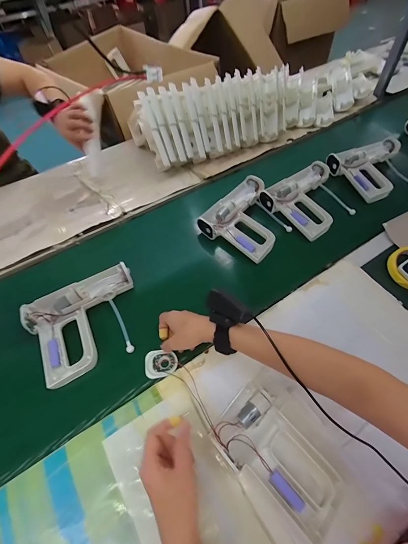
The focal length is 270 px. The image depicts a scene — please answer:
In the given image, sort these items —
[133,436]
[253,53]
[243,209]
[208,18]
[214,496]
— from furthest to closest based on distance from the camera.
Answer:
[253,53] > [208,18] > [243,209] > [133,436] > [214,496]

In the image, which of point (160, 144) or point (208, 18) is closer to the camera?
point (160, 144)

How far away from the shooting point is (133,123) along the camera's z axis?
2.954 ft

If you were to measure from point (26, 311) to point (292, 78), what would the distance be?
1.18 metres

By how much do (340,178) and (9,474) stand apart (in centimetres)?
97.1

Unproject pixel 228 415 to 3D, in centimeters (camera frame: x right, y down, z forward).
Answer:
(3.7, 21.6, 41.8)

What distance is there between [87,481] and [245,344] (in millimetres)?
304

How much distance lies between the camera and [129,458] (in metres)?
0.42

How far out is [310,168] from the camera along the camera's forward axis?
0.78 m

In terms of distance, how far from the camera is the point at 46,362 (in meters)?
0.50

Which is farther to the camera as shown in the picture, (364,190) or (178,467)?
(364,190)

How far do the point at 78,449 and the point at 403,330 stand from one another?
589mm

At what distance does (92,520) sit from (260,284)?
51.7cm

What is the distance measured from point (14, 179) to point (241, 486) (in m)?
1.10

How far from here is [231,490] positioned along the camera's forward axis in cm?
39.5

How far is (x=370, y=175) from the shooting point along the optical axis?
77.3 centimetres

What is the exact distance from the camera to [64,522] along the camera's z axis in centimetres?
38.3

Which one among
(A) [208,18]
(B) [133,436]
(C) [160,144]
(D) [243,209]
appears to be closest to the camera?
(B) [133,436]

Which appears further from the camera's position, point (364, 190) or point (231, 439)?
point (364, 190)

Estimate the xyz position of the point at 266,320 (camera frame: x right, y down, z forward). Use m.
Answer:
(0.125, 0.096, 0.552)

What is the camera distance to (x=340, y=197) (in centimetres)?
71.9

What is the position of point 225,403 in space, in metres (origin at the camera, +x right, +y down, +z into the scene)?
(0.034, 0.209, 0.441)

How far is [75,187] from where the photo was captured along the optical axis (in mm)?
813
